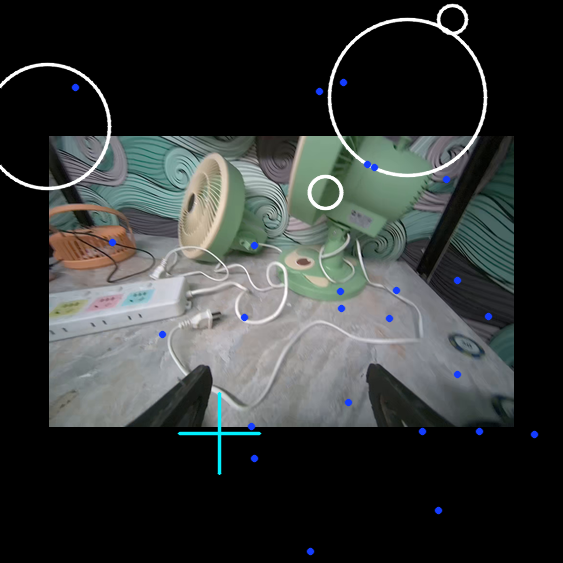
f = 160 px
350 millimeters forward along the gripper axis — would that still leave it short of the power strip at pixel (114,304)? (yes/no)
No.
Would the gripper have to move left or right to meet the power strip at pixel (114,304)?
For the power strip at pixel (114,304), it's left.
